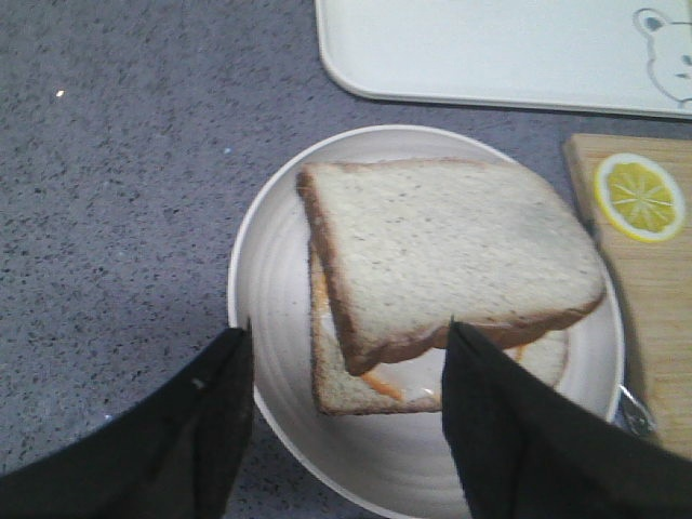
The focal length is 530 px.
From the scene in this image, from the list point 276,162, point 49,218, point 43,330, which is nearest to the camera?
point 43,330

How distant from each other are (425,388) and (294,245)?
9.8 centimetres

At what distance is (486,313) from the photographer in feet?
0.762

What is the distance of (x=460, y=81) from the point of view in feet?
1.156

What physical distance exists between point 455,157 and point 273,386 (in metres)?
0.164

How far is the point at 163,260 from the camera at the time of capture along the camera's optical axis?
26.8 centimetres

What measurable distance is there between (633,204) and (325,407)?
21.9 cm

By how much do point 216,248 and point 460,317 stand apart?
0.129 metres

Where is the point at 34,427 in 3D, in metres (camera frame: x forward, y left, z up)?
(0.228, 0.133, -0.082)

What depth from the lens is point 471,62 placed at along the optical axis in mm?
362

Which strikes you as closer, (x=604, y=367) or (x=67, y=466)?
(x=67, y=466)

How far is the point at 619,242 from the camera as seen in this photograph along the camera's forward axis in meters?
0.311

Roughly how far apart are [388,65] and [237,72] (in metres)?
0.097

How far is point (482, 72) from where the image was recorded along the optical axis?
36.0 centimetres

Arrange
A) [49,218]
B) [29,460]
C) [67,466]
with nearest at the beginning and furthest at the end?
1. [67,466]
2. [29,460]
3. [49,218]

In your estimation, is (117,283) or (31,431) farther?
(117,283)

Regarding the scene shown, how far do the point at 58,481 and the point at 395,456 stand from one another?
207mm

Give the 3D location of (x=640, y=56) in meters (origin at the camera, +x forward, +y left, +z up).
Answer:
(0.400, -0.220, 0.134)

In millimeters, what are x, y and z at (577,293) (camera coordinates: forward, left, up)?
(247, -107, -27)

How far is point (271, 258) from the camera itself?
27.1cm

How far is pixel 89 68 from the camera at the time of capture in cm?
30.4

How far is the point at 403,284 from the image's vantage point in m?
0.234

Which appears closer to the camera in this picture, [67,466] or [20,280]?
[67,466]
